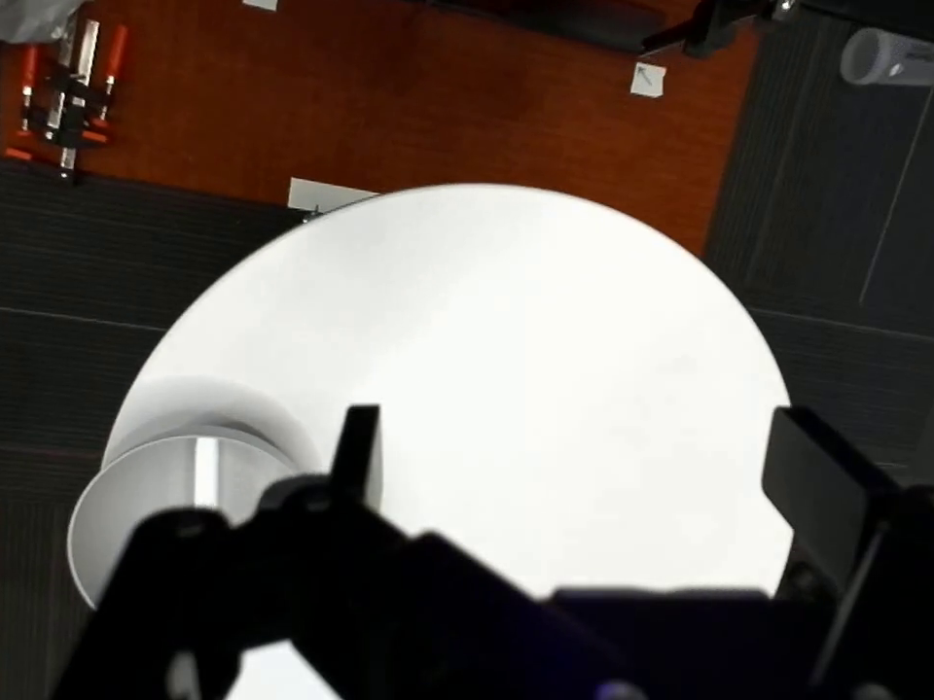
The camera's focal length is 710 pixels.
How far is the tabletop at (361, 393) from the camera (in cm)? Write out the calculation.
Physical size ≈ 54.3 cm
Edge pixels: (124, 399), (785, 385)
Apparent size = √((785 - 124)² + (399 - 385)²) = 661 px
Distance from the camera = focal length · physical size / apparent size = 710 · 54.3 / 661 = 58.3 cm
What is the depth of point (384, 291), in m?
0.537
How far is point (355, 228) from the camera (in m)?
0.515
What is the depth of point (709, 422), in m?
0.619
